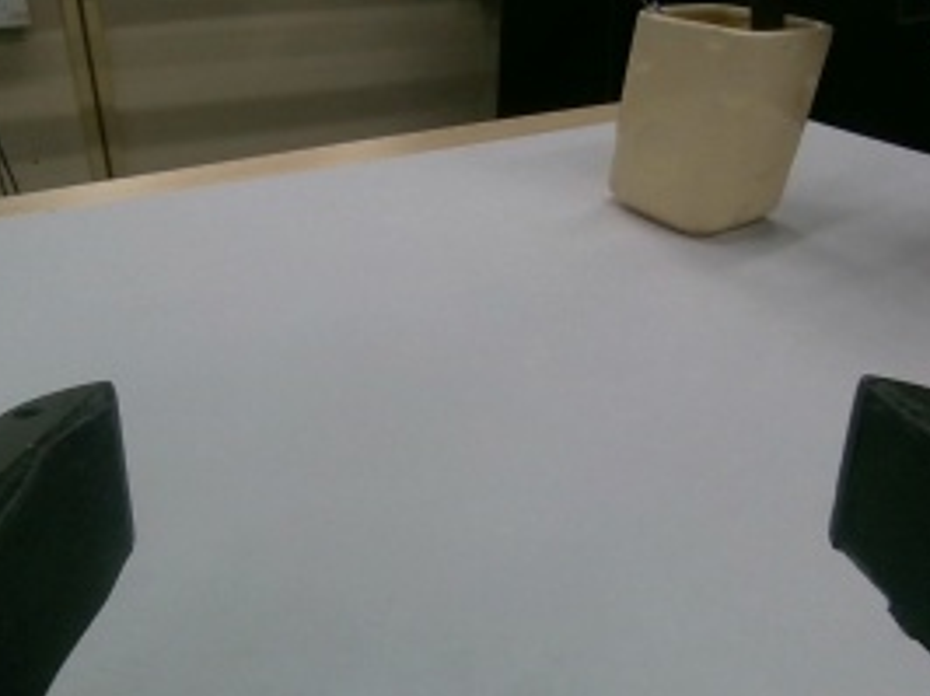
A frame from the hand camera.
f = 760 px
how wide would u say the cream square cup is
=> 3.7 inches
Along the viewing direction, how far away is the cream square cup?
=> 14.9 inches
